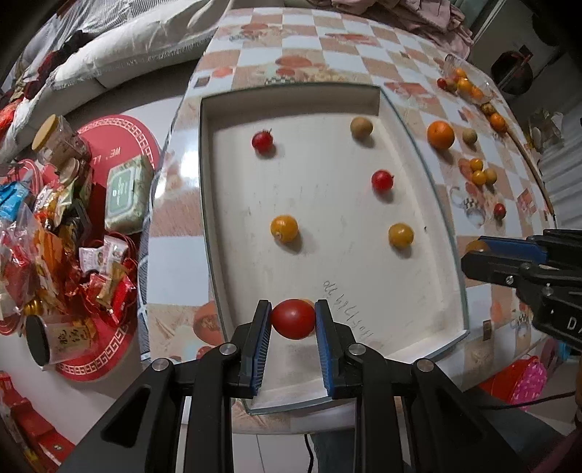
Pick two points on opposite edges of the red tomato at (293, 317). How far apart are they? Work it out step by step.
Actual span ~ 2.2 cm
Opposite edges: (293, 298), (293, 340)
Span in the image = 340 - 298 = 42 px
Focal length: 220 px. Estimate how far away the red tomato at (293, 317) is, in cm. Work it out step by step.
Distance = focal length * actual span / span in the image = 220 * 2.2 / 42 = 11.5 cm
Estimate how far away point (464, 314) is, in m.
0.161
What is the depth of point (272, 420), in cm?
15.9
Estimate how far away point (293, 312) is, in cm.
11.0
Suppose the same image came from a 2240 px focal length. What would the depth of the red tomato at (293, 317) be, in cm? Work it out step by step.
Distance = focal length * actual span / span in the image = 2240 * 2.2 / 42 = 117.3 cm
